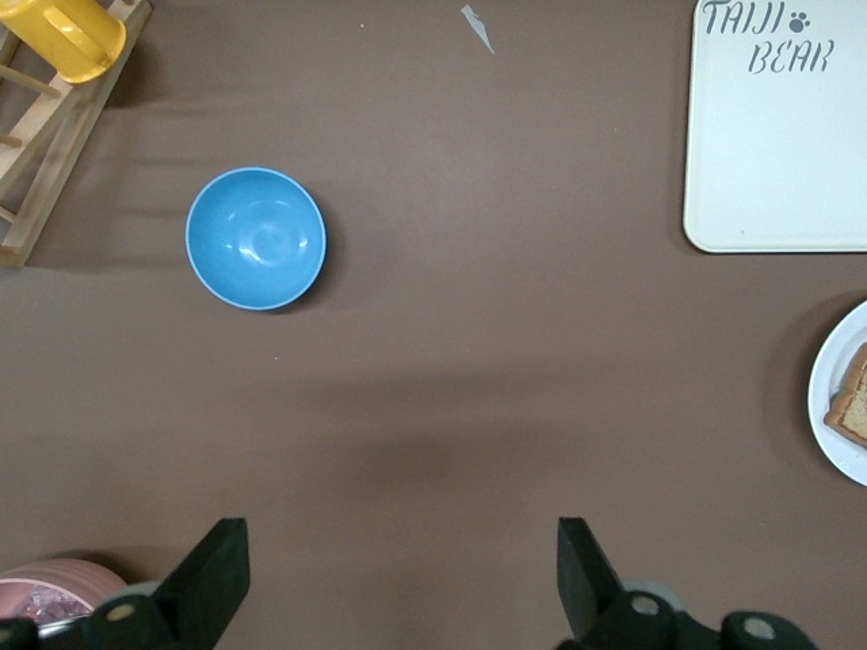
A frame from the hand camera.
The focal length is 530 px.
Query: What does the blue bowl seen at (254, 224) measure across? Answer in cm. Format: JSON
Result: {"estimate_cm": 12.9}
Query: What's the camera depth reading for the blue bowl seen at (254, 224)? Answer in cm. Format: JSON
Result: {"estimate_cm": 52.8}
